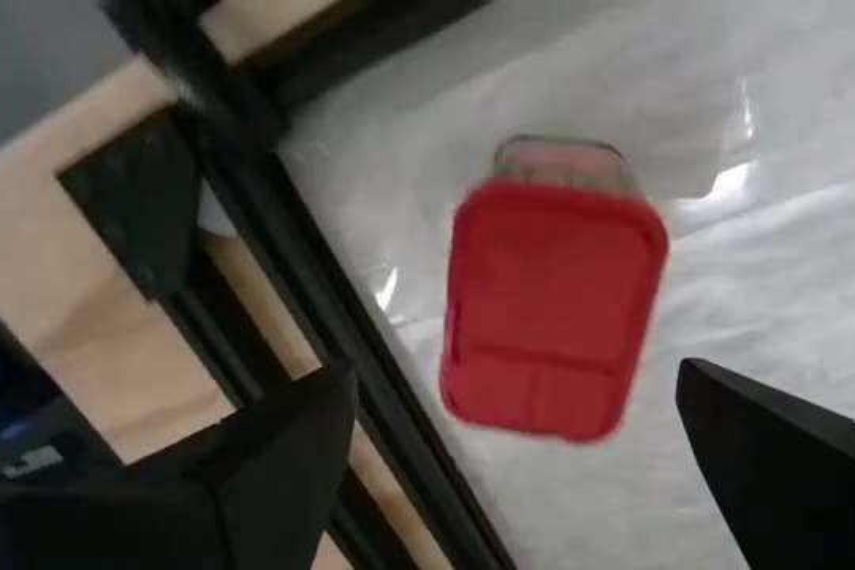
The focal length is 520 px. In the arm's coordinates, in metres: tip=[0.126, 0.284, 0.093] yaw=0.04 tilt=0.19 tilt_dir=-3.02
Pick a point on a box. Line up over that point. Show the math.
Box: pixel (551, 304)
Spot straight below the gripper: (527, 349)
Error right in the image ≈ 0.005 m
Error up in the image ≈ 0.012 m
Image right, in the arm's axes = (cos(yaw), sin(yaw)) = (cos(0.04), sin(0.04)) = (0.999, 0.040)
Image up, in the arm's axes = (-sin(yaw), cos(yaw)) = (-0.040, 0.999)
Move = error right × image right + error up × image up = 0.005 × (0.999, 0.040) + 0.012 × (-0.040, 0.999) = (0.005, 0.012) m
Target = tip + move = (0.126, 0.284) + (0.005, 0.012) = (0.131, 0.296) m
Length of the move = √(0.005² + 0.012²) = 0.013 m
Lined up already (within 0.02 m)? 0.013 < 0.02, so yes
